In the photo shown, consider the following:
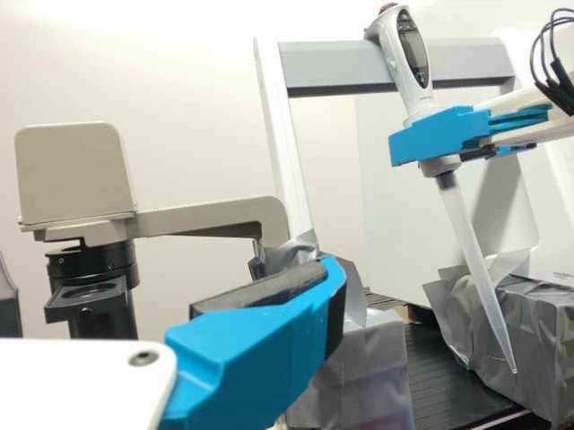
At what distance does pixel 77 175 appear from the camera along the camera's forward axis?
0.28 meters

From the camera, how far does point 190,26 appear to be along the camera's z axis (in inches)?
43.71

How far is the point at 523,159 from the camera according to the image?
0.43m

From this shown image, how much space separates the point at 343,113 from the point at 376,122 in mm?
566

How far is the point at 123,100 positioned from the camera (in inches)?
42.22

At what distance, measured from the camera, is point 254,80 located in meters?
1.15

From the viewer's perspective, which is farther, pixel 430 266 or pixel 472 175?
pixel 430 266

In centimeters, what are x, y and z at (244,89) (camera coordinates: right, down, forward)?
(-12.4, -37.0, 114.6)

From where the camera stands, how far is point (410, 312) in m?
0.71

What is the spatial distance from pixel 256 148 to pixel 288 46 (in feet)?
2.56

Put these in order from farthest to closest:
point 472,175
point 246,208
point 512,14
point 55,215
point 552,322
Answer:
point 472,175 > point 512,14 > point 552,322 > point 246,208 > point 55,215

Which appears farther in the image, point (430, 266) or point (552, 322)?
point (430, 266)

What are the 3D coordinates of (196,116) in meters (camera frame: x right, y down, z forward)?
(-0.256, -0.281, 1.117)

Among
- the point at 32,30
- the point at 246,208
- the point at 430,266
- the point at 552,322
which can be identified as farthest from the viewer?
the point at 32,30

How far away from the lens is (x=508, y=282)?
444mm

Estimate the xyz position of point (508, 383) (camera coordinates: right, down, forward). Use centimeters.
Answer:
(23.3, 17.8, 41.7)

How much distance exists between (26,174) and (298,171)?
0.658 feet

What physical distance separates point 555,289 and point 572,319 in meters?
0.04

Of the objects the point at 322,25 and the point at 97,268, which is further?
the point at 322,25

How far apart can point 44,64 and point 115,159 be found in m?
0.96

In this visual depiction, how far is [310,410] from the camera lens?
1.075 ft

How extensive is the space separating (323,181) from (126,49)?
2.157ft

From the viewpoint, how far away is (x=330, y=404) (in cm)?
32.9
